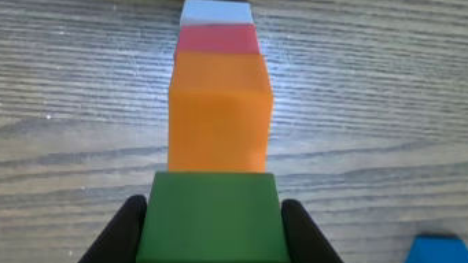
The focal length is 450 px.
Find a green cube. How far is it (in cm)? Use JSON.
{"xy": [214, 254], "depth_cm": 7.5}
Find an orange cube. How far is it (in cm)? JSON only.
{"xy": [220, 82], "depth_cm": 11.6}
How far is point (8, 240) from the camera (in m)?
0.233
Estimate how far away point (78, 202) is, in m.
0.221
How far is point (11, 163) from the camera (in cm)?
21.2
